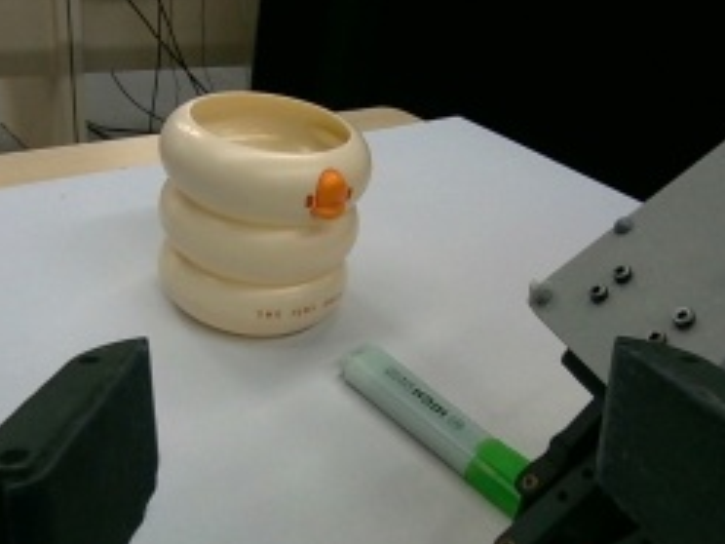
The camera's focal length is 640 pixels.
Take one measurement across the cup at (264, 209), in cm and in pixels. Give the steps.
Real size ~ 12.9 cm
Endpoints: (264, 95), (264, 334)
Size in the image = 334 - 95 = 239 px
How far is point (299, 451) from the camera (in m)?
0.274
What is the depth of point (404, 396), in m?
0.294
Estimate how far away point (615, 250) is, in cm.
15.6
